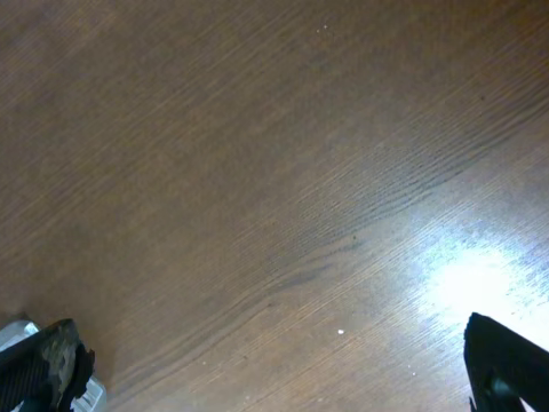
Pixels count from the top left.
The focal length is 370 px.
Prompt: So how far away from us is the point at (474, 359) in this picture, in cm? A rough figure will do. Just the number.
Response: 9

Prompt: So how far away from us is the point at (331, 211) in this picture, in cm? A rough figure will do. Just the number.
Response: 33

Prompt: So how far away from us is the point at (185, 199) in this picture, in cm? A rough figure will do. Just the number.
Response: 32

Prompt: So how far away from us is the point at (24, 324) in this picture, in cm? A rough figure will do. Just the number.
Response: 32

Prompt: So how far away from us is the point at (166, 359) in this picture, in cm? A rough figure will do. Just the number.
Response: 34

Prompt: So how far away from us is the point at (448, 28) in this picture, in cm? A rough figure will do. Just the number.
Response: 31

